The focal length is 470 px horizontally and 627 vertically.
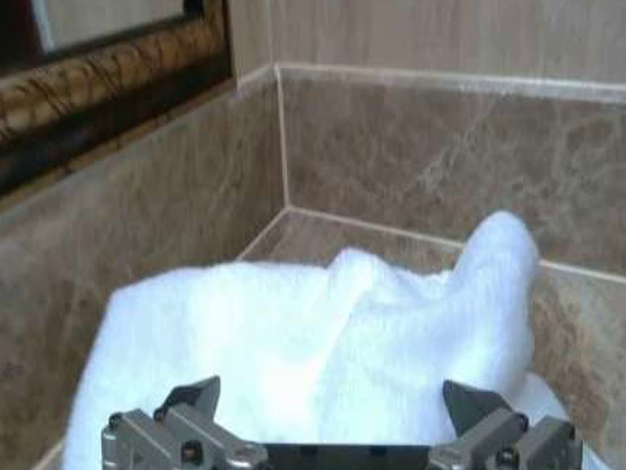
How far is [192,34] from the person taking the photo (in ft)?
1.19

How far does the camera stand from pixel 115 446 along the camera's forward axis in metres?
0.15

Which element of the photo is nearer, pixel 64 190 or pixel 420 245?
pixel 64 190

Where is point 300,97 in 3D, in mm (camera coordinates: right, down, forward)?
(-14, -106, 489)

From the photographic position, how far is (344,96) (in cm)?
46.9

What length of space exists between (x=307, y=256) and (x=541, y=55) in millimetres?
246

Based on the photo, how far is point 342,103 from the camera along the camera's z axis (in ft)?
1.55

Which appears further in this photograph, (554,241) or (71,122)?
(554,241)

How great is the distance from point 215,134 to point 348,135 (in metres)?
0.14

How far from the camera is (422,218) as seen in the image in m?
0.47

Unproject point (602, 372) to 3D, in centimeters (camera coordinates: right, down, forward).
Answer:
(20.4, 7.3, 33.4)

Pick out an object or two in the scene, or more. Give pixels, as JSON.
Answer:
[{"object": "towel", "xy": [332, 347]}]

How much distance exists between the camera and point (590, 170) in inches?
15.42

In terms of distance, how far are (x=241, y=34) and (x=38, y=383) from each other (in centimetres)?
28.7

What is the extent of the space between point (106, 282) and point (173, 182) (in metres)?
0.08

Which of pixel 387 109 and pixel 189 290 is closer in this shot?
pixel 189 290

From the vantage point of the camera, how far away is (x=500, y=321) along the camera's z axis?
8.93 inches

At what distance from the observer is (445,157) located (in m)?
0.44
